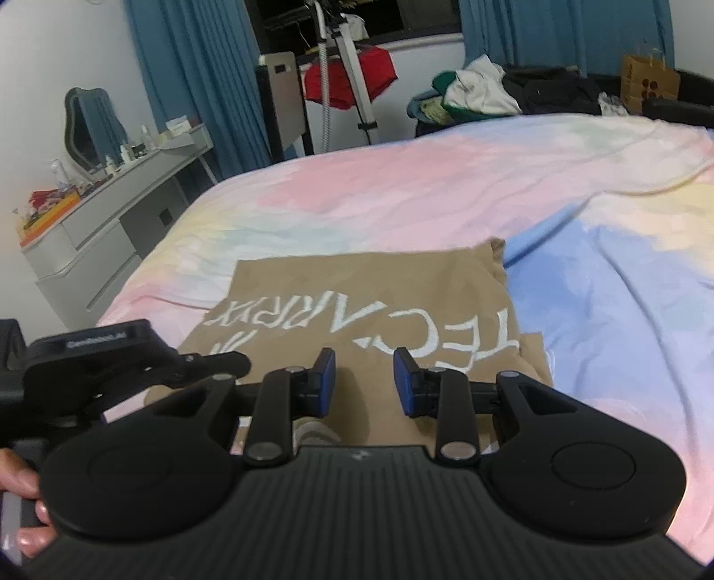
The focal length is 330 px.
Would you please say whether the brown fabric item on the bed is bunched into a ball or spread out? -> Spread out
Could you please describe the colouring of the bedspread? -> It has soft, blended patches of pink, blue, yellow and white.
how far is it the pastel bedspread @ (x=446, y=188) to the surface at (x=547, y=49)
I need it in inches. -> 62.2 in
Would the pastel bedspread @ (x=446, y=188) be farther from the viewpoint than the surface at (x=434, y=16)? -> no
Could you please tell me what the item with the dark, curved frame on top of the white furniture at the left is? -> It is a mirror.
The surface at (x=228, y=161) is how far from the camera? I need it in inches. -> 88.0 in
